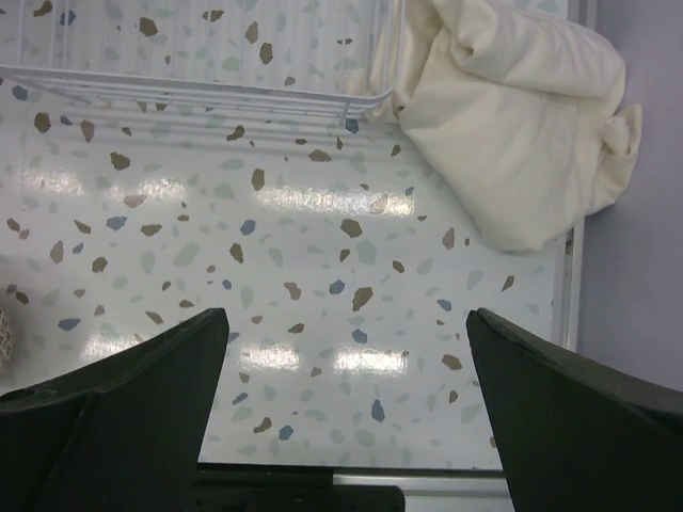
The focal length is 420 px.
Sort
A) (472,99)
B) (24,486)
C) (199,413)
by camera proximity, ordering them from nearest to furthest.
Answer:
1. (24,486)
2. (199,413)
3. (472,99)

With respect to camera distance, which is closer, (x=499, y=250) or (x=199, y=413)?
(x=199, y=413)

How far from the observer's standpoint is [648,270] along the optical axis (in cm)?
36.9

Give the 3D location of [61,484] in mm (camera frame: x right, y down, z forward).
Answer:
(-46, 35, 65)

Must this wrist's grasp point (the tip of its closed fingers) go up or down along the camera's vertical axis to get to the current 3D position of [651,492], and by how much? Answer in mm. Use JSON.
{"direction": "down", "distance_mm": 16}

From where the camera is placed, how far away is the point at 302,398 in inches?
15.62

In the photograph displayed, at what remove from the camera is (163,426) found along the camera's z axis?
0.098 m

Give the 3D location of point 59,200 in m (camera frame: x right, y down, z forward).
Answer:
(-0.268, -0.058, 0.383)

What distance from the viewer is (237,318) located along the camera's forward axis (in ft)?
1.289

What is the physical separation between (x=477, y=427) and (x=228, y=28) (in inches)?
17.70

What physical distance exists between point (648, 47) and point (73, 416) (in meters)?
0.502

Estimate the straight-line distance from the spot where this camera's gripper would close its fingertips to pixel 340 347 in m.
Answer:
0.257

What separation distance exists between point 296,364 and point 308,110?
0.239m

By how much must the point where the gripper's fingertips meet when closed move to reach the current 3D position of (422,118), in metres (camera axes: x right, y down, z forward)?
(0.062, -0.138, 0.201)

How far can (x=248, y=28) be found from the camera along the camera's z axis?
392 mm

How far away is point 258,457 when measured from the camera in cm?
39.4

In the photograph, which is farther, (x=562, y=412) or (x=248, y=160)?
(x=248, y=160)

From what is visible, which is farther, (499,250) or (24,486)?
(499,250)

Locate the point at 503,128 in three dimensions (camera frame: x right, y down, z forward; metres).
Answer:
(0.128, -0.112, 0.348)

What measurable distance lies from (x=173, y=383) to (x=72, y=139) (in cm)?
38.0

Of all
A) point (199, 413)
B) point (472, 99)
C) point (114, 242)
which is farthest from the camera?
point (114, 242)

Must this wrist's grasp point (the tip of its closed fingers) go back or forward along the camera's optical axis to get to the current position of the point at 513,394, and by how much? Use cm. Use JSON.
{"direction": "back", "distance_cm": 4.2}

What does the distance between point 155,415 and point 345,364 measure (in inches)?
12.37

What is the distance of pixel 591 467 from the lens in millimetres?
73

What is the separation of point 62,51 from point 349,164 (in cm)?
28.4

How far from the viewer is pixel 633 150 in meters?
0.383

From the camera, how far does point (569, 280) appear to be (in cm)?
43.0
